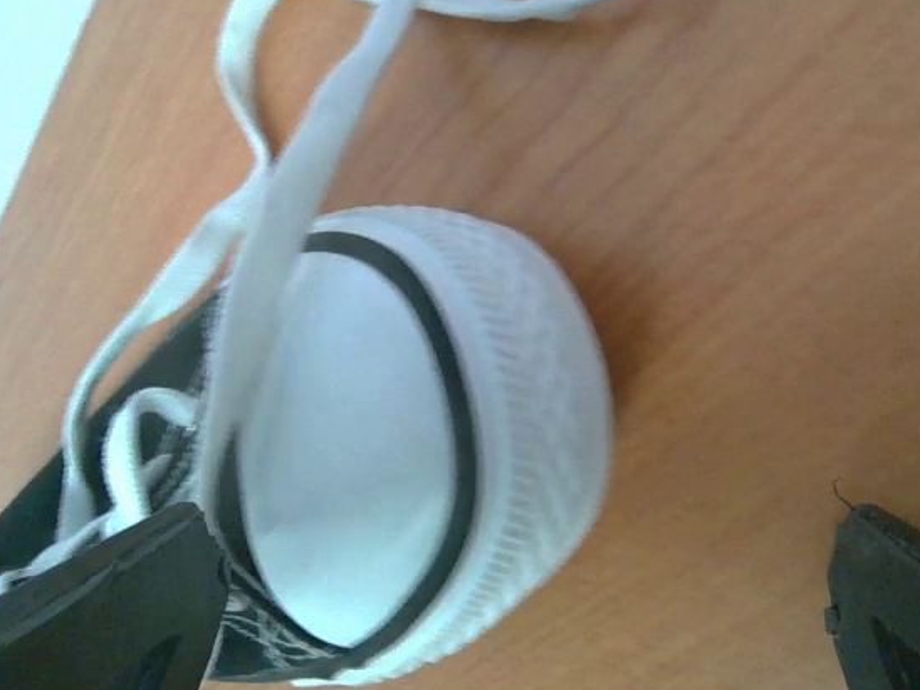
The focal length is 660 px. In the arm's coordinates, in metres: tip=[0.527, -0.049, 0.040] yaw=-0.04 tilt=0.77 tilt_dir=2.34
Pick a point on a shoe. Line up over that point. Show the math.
Shoe: pixel (378, 408)
Where the gripper would land: (523, 539)
Gap right in the image ≈ -0.014 m
Gap up in the image ≈ 0.019 m
Image right, in the arm's axes = (cos(yaw), sin(yaw)) = (cos(-0.04), sin(-0.04)) = (0.999, -0.040)
Image up, in the arm's axes = (-sin(yaw), cos(yaw)) = (0.040, 0.999)
Move = gap right * image right + gap up * image up = -0.014 * (0.999, -0.040) + 0.019 * (0.040, 0.999) = (-0.013, 0.020) m
New position = tip + move = (0.527, -0.049) + (-0.013, 0.020) = (0.514, -0.029) m
Distance to move = sqrt((-0.013)^2 + 0.020^2) = 0.024 m
Lined up before the move (within 0.02 m)? 0.024 >= 0.02, so no
